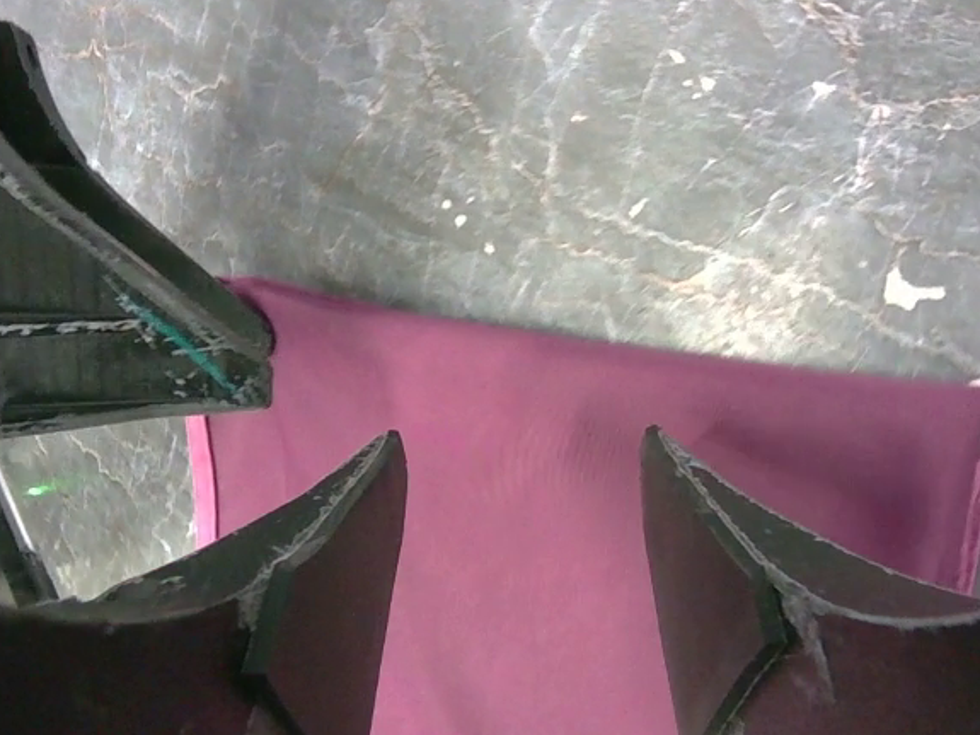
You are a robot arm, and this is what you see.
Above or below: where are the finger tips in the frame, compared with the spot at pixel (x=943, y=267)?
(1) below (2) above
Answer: (1)
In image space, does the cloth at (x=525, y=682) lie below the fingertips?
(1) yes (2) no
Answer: (1)
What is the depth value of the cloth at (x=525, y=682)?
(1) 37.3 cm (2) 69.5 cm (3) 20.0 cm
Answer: (3)
